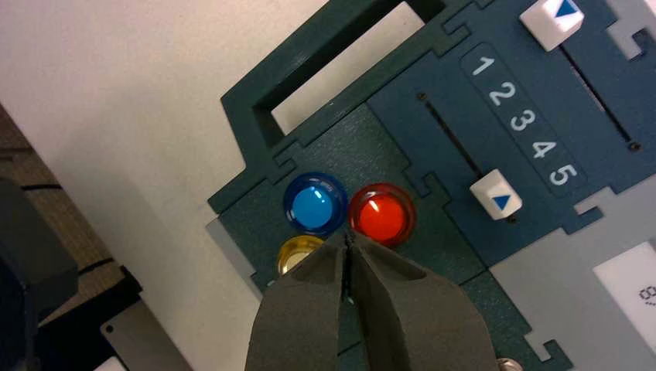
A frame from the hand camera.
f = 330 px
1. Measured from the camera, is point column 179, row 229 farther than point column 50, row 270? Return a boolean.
true
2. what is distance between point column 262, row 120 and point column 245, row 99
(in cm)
approx 1.4 cm
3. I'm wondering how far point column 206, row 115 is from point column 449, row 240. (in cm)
roughly 20.4 cm
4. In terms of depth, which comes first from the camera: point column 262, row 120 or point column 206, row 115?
Pretty sure it's point column 262, row 120.
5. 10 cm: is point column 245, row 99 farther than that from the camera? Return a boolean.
true
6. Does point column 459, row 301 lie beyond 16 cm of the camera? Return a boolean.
false
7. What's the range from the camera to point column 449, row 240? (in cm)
It's about 16.0 cm away.
